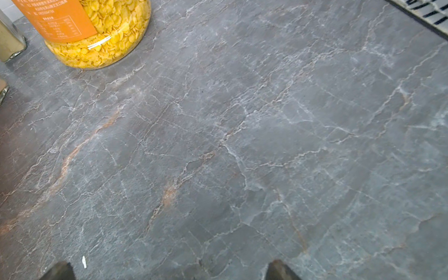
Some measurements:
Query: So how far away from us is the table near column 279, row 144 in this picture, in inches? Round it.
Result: 8
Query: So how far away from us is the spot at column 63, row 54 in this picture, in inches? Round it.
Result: 9
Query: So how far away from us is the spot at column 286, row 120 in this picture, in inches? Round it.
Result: 9
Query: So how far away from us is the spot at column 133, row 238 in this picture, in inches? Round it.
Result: 7
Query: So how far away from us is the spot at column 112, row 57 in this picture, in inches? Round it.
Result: 10
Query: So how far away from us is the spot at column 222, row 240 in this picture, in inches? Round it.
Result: 7
